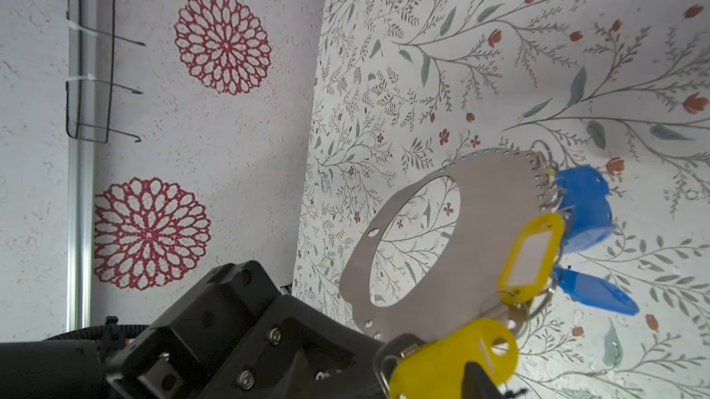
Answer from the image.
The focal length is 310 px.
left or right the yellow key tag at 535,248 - right
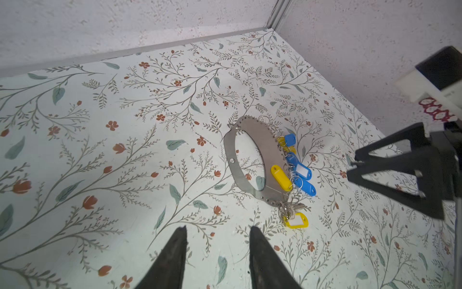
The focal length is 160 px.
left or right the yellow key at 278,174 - right
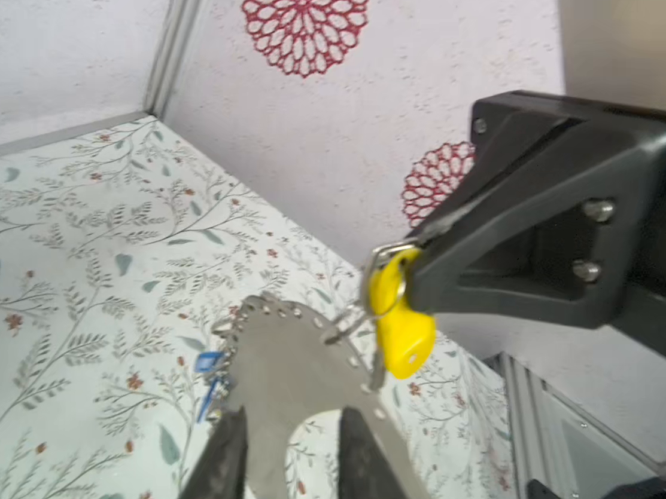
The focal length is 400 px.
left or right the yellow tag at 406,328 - right
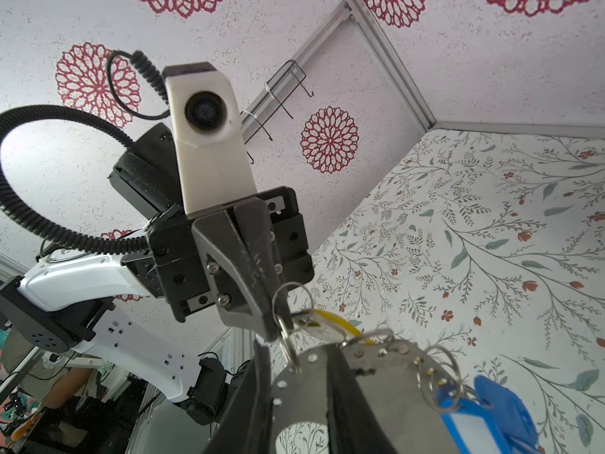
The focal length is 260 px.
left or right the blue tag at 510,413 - right
